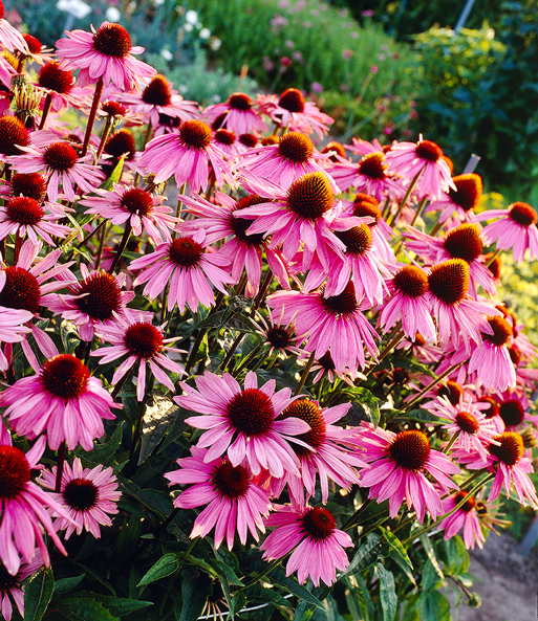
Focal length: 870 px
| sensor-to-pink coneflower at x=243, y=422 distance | 576 mm |
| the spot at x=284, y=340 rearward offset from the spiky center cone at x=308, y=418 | 94 mm |
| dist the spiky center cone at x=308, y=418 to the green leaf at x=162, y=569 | 149 mm |
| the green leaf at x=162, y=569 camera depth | 614 mm |
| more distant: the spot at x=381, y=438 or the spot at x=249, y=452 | the spot at x=381, y=438 |
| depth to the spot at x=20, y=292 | 576 mm |
